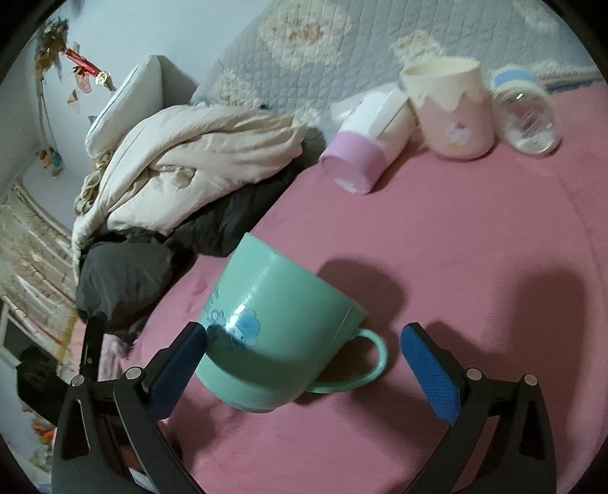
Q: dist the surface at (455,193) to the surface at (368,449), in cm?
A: 20.1 centimeters
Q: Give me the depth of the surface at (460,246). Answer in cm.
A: 13.8 centimeters
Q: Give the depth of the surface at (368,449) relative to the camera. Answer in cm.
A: 9.8 centimeters
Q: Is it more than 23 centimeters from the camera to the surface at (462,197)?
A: No
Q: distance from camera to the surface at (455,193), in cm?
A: 16.4 centimeters
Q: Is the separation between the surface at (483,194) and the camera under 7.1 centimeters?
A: No
